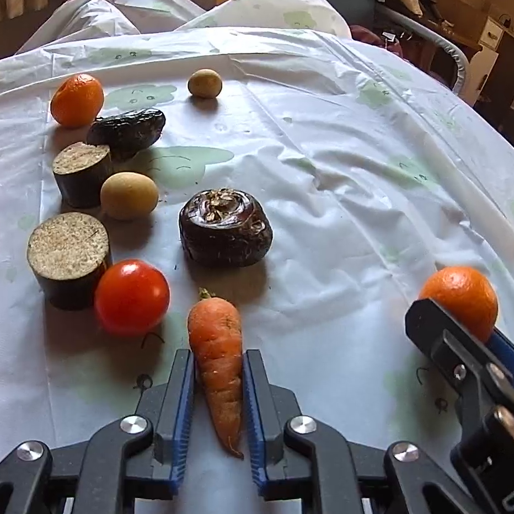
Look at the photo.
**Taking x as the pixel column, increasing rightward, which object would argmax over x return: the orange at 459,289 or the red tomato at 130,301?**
the orange

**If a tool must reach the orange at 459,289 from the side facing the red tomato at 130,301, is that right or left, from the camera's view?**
left

